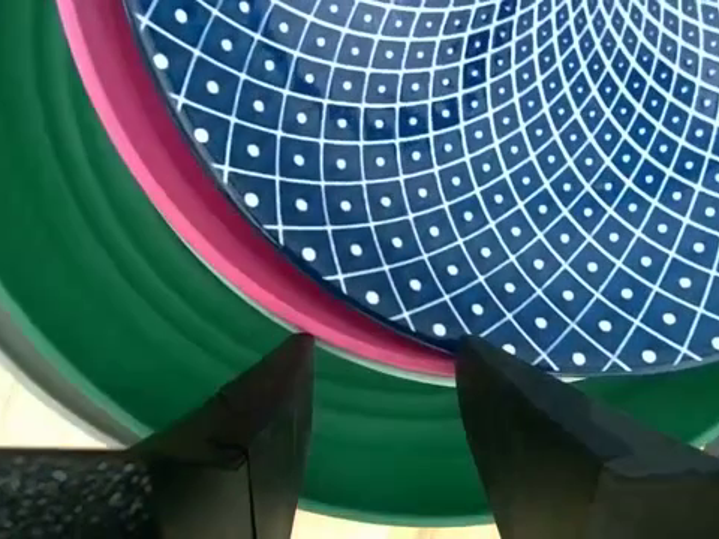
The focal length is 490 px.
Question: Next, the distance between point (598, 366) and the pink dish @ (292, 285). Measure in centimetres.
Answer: About 7 cm.

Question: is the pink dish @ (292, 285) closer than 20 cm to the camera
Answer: Yes.

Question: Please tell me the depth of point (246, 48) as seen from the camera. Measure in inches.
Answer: About 4 in.

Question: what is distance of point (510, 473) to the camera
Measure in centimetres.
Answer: About 8 cm.

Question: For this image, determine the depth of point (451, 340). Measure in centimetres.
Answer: About 11 cm.

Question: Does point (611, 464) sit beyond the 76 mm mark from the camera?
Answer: No.

